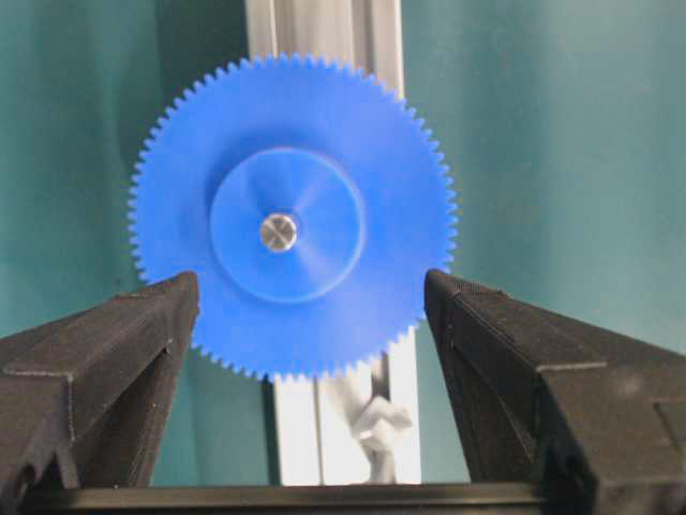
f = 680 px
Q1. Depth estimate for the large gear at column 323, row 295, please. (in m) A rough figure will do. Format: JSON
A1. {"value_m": 0.26}

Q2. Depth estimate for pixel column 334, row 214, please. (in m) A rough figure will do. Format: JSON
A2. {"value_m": 0.25}

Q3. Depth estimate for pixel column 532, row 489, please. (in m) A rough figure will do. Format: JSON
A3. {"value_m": 0.09}

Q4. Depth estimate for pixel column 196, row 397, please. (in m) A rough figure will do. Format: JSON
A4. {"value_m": 0.33}

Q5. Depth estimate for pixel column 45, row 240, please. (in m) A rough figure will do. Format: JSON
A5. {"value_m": 0.32}

